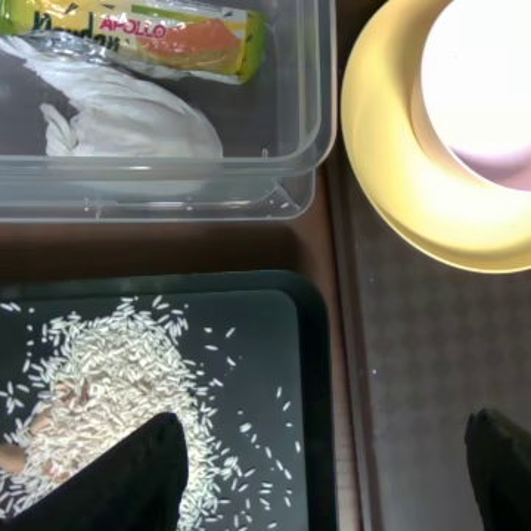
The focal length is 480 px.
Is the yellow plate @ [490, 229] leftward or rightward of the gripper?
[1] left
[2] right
2
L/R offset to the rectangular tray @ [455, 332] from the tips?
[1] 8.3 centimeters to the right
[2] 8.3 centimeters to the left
1
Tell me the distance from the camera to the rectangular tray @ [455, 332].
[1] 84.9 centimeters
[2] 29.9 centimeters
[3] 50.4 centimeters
2
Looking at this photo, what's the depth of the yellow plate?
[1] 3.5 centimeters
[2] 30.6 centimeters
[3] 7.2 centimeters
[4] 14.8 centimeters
2
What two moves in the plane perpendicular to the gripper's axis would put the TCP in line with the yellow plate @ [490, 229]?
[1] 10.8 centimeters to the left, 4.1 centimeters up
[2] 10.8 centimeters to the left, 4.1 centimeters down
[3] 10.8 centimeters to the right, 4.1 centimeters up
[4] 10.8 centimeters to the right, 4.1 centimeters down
4
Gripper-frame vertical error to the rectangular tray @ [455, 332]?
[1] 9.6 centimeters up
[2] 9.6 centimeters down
2
